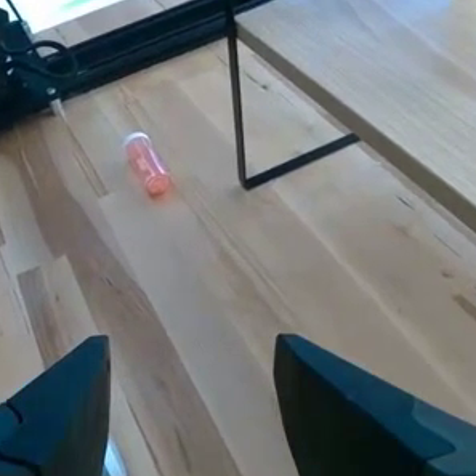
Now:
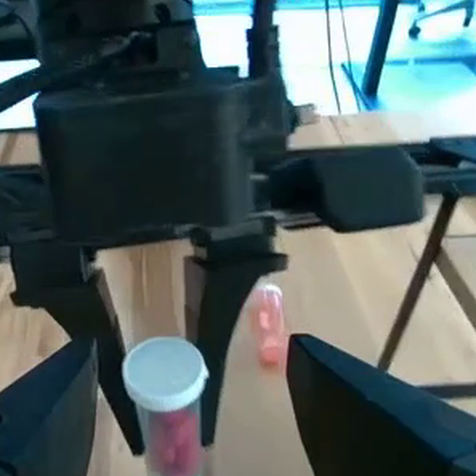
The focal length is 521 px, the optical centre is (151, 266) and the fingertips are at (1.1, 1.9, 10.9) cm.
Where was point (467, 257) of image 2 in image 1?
[260, 24]
